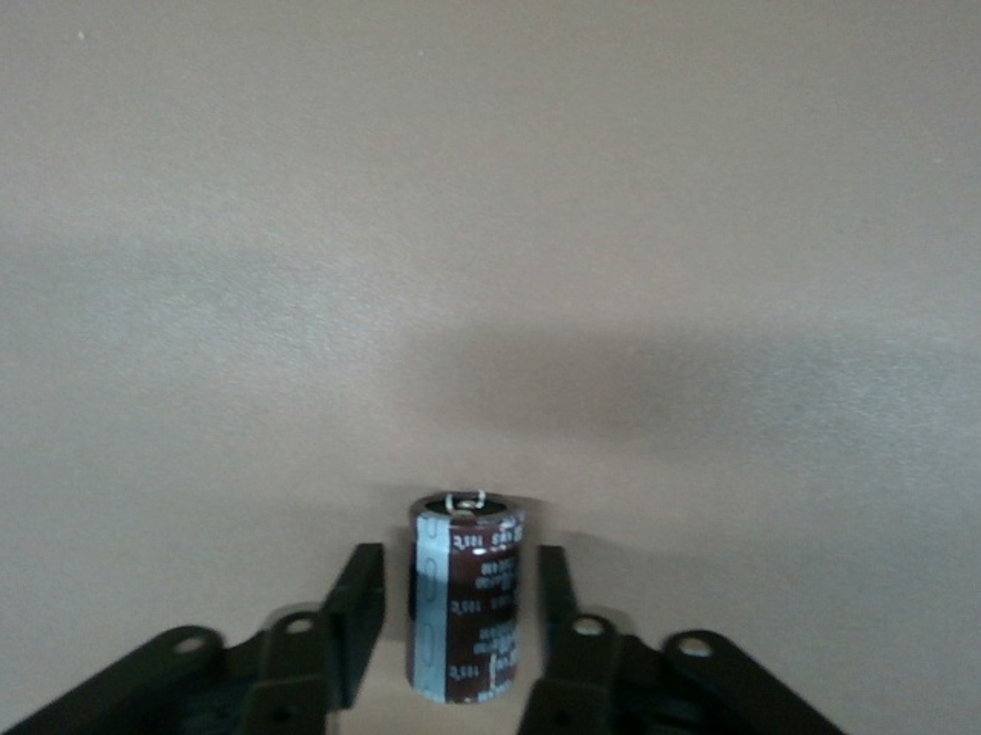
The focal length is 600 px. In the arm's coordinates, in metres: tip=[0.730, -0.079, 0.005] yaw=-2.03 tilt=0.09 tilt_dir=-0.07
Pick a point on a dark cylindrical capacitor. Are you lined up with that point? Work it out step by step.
Dark cylindrical capacitor: pixel (468, 535)
Where the gripper would land: (458, 598)
Error right in the picture ≈ 0.005 m
Error up in the picture ≈ 0.024 m
Picture right, in the arm's axes = (cos(yaw), sin(yaw)) = (cos(-2.03), sin(-2.03)) = (-0.443, -0.896)
Picture up, in the arm's axes = (-sin(yaw), cos(yaw)) = (0.896, -0.443)
Move = error right × picture right + error up × picture up = 0.005 × (-0.443, -0.896) + 0.024 × (0.896, -0.443) = (0.019, -0.015) m
Goal = tip + move = (0.730, -0.079) + (0.019, -0.015) = (0.749, -0.094) m
Distance to move = √(0.019² + (-0.015)²) = 0.024 m
Lined up (within 0.02 m)? 0.024 ≥ 0.02, so no
